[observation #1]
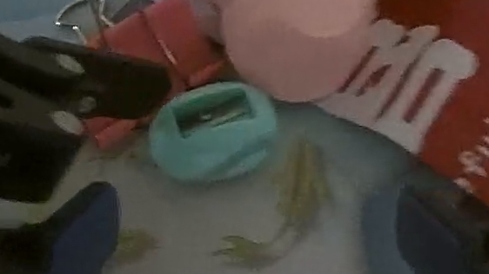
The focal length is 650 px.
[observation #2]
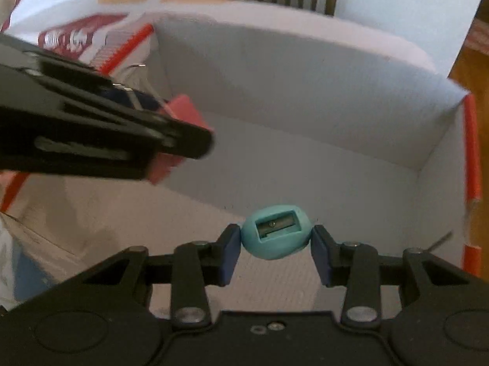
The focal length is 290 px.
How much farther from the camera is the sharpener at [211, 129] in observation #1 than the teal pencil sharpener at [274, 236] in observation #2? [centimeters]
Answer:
6.9 cm
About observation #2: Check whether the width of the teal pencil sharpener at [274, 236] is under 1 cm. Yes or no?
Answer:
No
